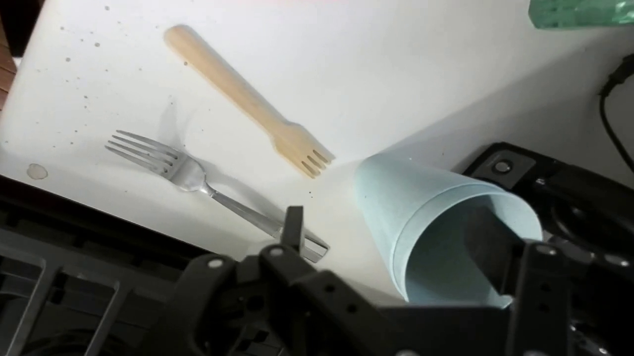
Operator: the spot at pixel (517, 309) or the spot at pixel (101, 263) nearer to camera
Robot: the spot at pixel (517, 309)
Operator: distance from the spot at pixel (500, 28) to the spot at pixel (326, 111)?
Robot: 16.9cm
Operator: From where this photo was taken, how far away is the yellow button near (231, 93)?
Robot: No yellow button in view, so I can't say.
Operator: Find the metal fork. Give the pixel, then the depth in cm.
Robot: (188, 172), 29.6cm
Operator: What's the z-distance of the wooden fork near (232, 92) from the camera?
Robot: 28.5cm
